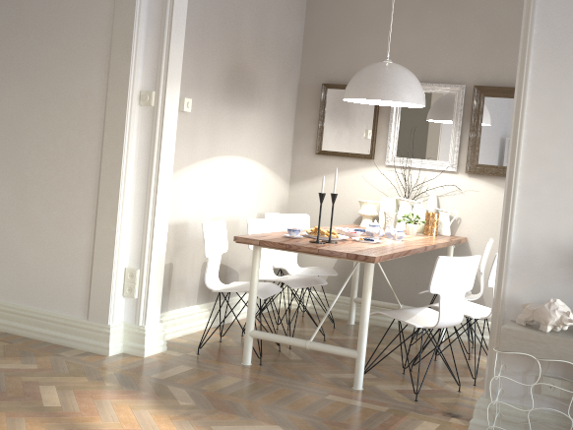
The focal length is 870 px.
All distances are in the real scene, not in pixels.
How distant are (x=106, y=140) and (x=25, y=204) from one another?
722mm

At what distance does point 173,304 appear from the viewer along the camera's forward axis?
5615 millimetres

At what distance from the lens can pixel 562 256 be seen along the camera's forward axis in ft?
13.3

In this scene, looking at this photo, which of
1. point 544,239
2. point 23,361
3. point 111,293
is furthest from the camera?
point 111,293

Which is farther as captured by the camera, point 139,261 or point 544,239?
point 139,261

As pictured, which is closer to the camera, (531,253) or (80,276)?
(531,253)

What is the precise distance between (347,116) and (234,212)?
1245 mm

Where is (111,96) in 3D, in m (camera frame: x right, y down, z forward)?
(-1.00, -0.68, 4.96)

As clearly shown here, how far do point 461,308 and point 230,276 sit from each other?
1.98 metres

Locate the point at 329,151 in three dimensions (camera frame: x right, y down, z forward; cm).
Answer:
(33, -50, 683)

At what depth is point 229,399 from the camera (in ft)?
14.3

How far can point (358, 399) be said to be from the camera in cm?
462

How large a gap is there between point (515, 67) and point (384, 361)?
2320 millimetres

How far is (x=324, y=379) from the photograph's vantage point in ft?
16.2

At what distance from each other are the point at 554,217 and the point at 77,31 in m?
2.87

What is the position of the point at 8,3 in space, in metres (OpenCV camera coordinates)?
(-1.71, -1.30, 5.28)

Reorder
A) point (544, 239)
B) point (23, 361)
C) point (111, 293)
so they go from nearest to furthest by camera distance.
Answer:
point (544, 239)
point (23, 361)
point (111, 293)

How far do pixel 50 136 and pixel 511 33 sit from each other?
3294mm

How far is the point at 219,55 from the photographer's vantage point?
5.76m

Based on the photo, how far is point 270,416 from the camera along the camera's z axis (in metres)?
4.16

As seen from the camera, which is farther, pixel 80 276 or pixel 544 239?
pixel 80 276

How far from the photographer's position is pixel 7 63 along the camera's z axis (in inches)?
208

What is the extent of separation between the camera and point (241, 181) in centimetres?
626
